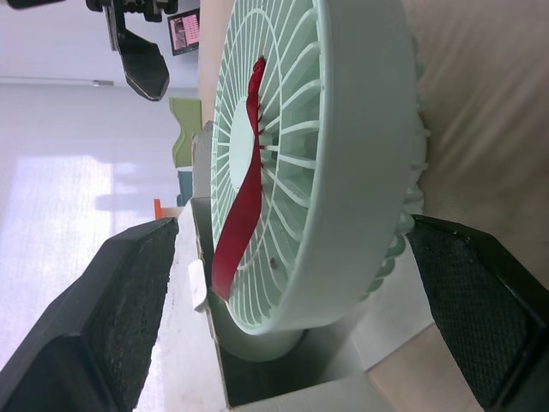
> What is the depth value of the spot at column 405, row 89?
7.1 centimetres
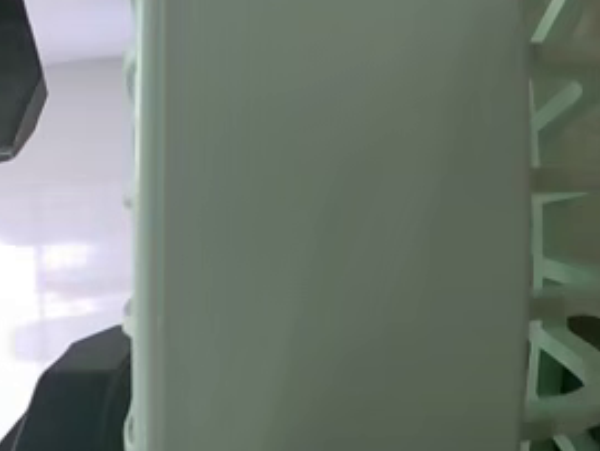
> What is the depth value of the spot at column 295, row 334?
5.8 centimetres
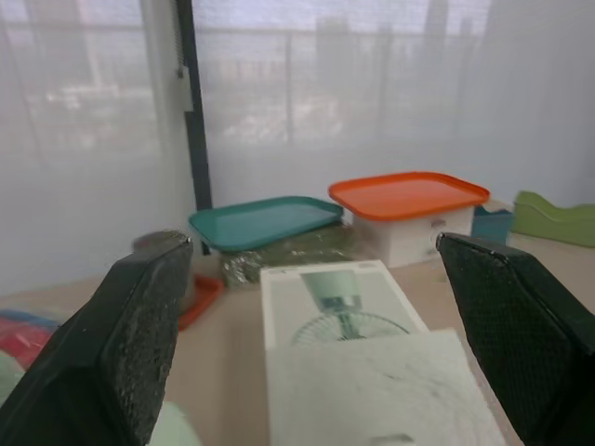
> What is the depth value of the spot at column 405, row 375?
27.3 centimetres
